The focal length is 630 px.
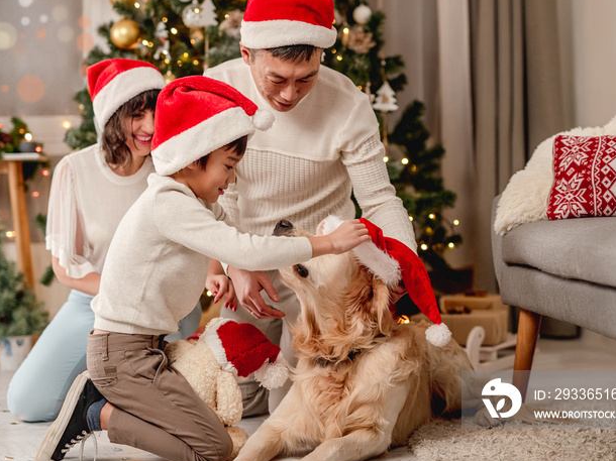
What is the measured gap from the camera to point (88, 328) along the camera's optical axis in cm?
202

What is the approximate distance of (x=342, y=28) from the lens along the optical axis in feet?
9.54

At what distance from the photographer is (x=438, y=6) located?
3.58 meters

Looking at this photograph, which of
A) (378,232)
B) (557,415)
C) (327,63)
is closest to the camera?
(378,232)

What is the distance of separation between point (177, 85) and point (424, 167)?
1798mm

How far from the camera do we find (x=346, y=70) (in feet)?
9.03

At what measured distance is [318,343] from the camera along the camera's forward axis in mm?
1551

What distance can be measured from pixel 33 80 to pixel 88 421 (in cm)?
256

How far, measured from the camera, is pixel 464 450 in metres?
1.57

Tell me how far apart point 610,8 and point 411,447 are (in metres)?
2.41

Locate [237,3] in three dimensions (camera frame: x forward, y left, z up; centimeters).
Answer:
(292, 33, 105)

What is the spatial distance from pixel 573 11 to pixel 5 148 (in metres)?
3.01

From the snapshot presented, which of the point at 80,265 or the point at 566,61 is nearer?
the point at 80,265

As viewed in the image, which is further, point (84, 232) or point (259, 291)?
point (84, 232)

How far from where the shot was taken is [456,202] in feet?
11.8

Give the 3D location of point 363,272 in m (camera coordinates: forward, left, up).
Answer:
(1.50, -0.13, -0.10)

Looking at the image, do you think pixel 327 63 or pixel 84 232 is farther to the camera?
pixel 327 63

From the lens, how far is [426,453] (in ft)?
5.10

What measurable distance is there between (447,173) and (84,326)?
227 cm

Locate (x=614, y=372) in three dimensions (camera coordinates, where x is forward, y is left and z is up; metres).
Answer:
(2.52, -1.21, -0.56)

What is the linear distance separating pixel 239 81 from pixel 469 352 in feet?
4.67

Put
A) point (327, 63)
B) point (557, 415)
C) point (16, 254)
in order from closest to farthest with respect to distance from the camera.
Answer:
1. point (557, 415)
2. point (327, 63)
3. point (16, 254)

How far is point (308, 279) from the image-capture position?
1515 millimetres
